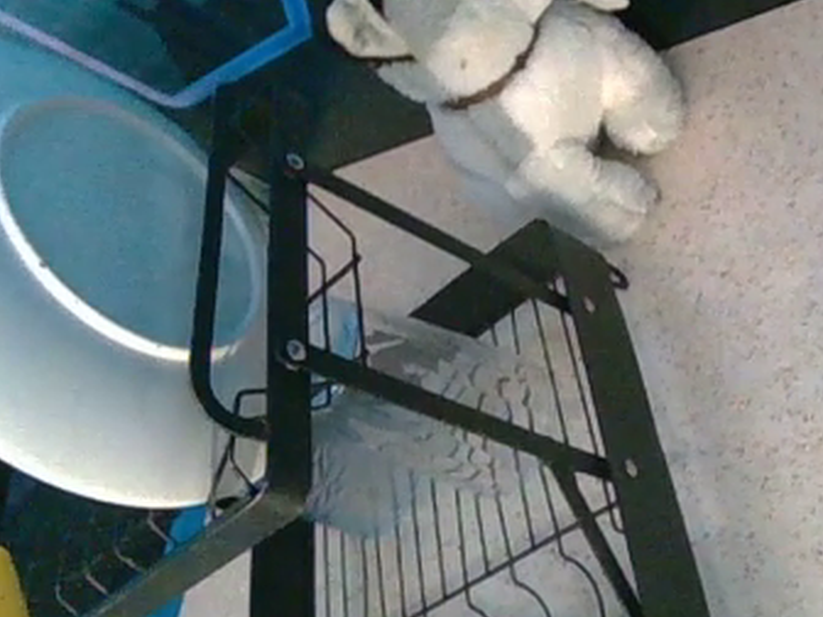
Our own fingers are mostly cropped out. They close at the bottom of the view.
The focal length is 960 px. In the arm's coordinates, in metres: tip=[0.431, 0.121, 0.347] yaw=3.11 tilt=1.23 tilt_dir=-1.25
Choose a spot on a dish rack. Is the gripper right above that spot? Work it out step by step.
Dish rack: at (542, 605)
Going straight down, the gripper lands: right of the picture
Gap right in the picture ≈ -0.269 m
Gap up in the picture ≈ 0.109 m
Picture right, in the arm's axes = (cos(yaw), sin(yaw)) = (cos(3.11), sin(3.11)) = (-1.000, 0.032)
Picture up, in the arm's axes = (-sin(yaw), cos(yaw)) = (-0.032, -1.000)
Move = gap right · picture right + gap up · picture up = -0.269 · (-1.000, 0.032) + 0.109 · (-0.032, -1.000) = (0.266, -0.118) m
Goal = tip + move = (0.431, 0.121) + (0.266, -0.118) = (0.697, 0.003) m
Length of the move = √(0.266² + (-0.118)²) = 0.291 m
Lined up (within 0.02 m)? 0.291 ≥ 0.02, so no
